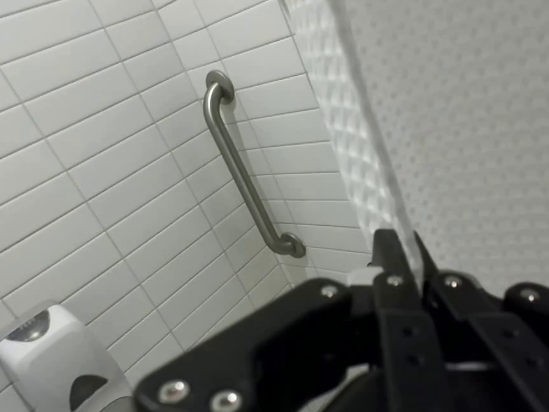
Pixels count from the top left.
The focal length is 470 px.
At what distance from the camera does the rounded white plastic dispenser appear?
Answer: 36.0 in.
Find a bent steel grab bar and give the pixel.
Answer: 243,176
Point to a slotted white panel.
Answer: I can't find the slotted white panel in this picture.
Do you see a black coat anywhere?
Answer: Nope.
